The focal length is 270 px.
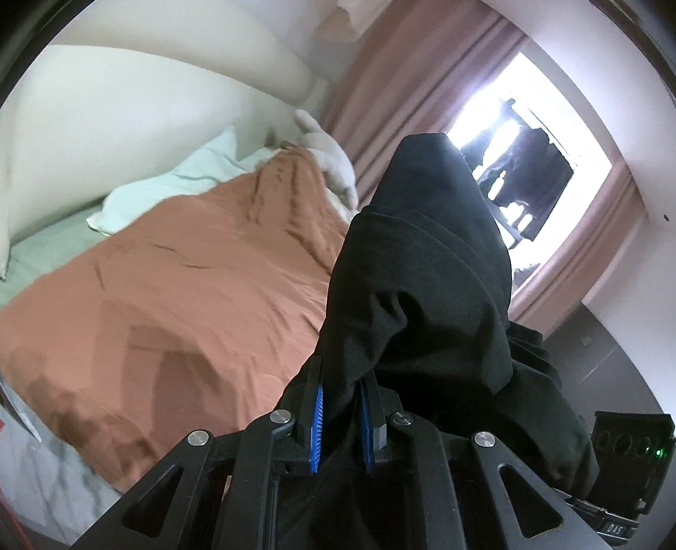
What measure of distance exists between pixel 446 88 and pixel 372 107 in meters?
0.489

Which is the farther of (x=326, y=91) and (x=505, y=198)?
(x=505, y=198)

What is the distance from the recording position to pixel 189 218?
1.868 ft

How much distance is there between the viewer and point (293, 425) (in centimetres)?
7.0

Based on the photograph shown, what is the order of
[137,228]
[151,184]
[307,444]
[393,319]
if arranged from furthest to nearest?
[151,184], [137,228], [393,319], [307,444]

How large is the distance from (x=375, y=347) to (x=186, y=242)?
59.2cm

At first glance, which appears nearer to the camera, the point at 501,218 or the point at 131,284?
the point at 131,284

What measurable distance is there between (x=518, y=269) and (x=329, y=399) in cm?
257.3

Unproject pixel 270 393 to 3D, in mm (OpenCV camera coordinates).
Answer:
(-118, 205, 430)

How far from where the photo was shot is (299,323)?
2.072 ft

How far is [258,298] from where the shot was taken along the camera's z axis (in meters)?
0.609

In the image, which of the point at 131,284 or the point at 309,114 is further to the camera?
the point at 309,114

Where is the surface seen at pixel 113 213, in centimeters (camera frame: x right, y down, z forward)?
(-52.6, -15.7, 45.8)

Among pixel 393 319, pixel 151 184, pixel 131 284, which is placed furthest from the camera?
pixel 151 184

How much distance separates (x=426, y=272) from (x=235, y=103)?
1.030 m

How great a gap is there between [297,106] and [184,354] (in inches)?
58.14

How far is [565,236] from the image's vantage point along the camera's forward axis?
59.67 inches

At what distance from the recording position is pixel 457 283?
0.359 feet

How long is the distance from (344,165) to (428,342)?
1106mm

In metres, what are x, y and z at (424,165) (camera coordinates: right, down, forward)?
(0.050, -0.064, 0.141)

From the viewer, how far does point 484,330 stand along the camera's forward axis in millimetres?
108

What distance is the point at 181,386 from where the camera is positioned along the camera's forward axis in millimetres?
336

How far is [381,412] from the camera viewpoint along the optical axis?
2.95 inches
